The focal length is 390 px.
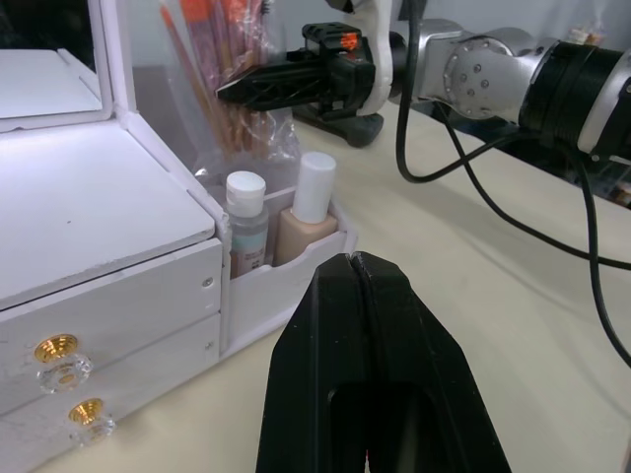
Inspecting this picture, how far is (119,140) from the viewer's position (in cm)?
23.6

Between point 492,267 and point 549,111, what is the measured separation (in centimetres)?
19.1

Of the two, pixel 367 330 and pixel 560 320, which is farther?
pixel 560 320

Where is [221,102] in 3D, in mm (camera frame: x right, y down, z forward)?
(-62, -87, 257)

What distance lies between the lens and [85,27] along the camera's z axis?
0.226 m

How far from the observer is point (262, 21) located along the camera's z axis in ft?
0.806

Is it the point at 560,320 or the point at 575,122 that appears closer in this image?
the point at 575,122

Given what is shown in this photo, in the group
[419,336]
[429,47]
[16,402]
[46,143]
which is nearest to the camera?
[419,336]

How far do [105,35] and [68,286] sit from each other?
156 mm

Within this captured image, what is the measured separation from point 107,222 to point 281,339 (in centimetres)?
14.3

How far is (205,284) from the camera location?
0.654 ft

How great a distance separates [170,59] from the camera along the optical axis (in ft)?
0.783

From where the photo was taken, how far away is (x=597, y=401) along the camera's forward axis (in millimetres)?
291

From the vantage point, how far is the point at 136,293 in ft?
0.560

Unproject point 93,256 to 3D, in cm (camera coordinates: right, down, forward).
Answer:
(-9.2, 0.9, 15.9)

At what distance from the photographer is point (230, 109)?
263 mm

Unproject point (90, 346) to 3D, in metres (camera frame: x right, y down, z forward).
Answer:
(-0.099, 0.050, 0.169)

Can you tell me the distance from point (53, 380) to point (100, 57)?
181mm

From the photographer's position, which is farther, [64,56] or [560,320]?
[560,320]

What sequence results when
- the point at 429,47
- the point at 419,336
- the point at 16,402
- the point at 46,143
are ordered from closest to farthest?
the point at 419,336 < the point at 16,402 < the point at 46,143 < the point at 429,47

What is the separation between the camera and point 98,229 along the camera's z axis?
17.3cm

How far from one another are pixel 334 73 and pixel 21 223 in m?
0.201

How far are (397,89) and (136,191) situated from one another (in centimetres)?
20.1
